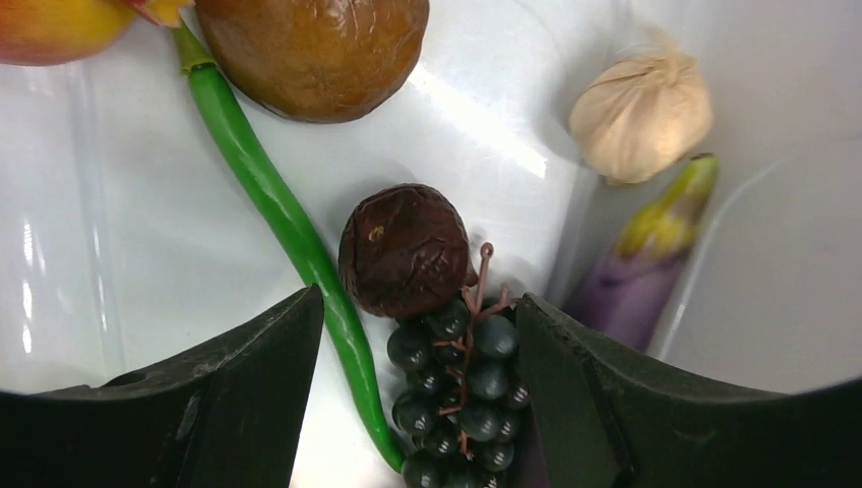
Q: Should the hand be moved left or right to match up with the garlic bulb at 641,112?
A: I'm going with right.
Q: Determine how far the end effector tips are from the chili at 220,109.
A: 3.7 inches away.
Q: whats the distance to the dark red wrinkled round fruit at 405,269 from the gripper fingers
A: About 0.5 inches.
